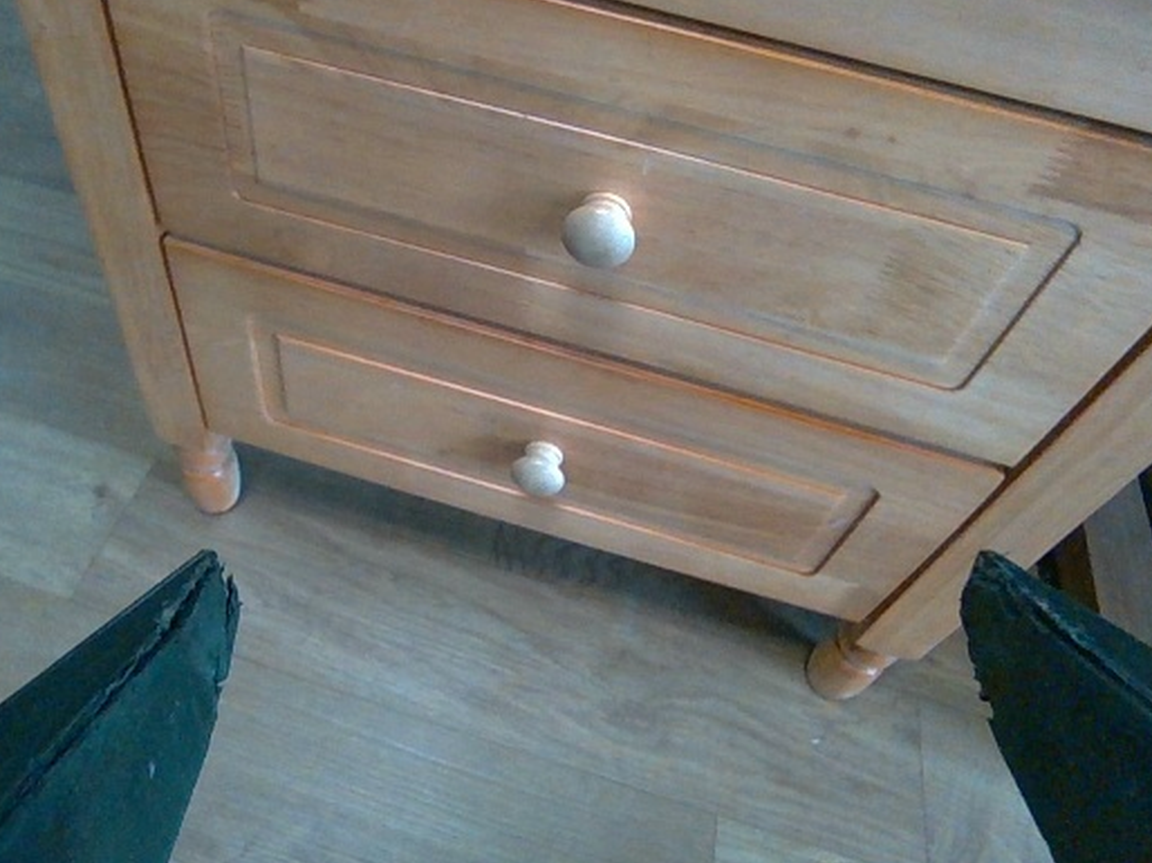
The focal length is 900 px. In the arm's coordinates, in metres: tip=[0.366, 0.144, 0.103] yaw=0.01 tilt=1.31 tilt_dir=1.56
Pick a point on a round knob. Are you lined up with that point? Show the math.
Round knob: at (601, 223)
Spot straight below the gripper: below the picture
Error right in the picture ~ 0.030 m
Error up in the picture ~ 0.191 m
Picture right, in the arm's axes = (cos(yaw), sin(yaw)) = (cos(0.01), sin(0.01)) = (1.000, 0.010)
Picture up, in the arm's axes = (-sin(yaw), cos(yaw)) = (-0.010, 1.000)
Move = error right * picture right + error up * picture up = 0.030 * (1.000, 0.010) + 0.191 * (-0.010, 1.000) = (0.028, 0.191) m
Target = tip + move = (0.366, 0.144) + (0.028, 0.191) = (0.394, 0.335) m
Length of the move = sqrt(0.028**2 + 0.191**2) = 0.193 m
Lined up (within 0.02 m)? 0.193 >= 0.02, so no
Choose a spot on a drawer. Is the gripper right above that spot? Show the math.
Drawer: at (720, 487)
Spot straight below the gripper: below the picture
Error right in the picture ~ 0.111 m
Error up in the picture ~ 0.202 m
Picture right, in the arm's axes = (cos(yaw), sin(yaw)) = (cos(0.01), sin(0.01)) = (1.000, 0.010)
Picture up, in the arm's axes = (-sin(yaw), cos(yaw)) = (-0.010, 1.000)
Move = error right * picture right + error up * picture up = 0.111 * (1.000, 0.010) + 0.202 * (-0.010, 1.000) = (0.109, 0.203) m
Target = tip + move = (0.366, 0.144) + (0.109, 0.203) = (0.475, 0.347) m
Length of the move = sqrt(0.109**2 + 0.203**2) = 0.230 m
Lined up (within 0.02 m)? 0.230 >= 0.02, so no
